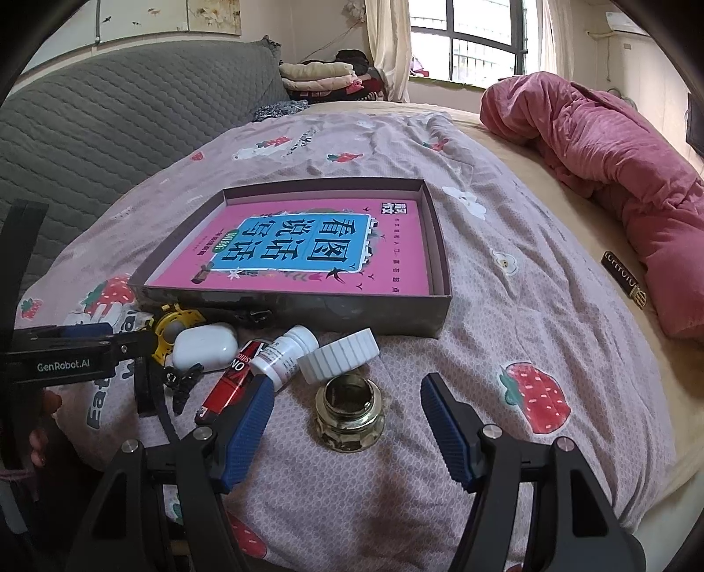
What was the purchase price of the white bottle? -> The photo cannot show its price.
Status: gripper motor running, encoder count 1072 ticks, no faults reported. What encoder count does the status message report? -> 1072 ticks.
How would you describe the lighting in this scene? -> The room appears to be lit by daylight, with the window in the background looking very bright.
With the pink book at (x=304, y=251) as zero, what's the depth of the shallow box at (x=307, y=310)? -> roughly -76 millimeters
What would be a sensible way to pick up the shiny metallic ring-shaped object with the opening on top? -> It should be gripped firmly around its sides, as its smooth metallic surface may be slippery.
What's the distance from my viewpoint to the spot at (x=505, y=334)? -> roughly 185 millimeters
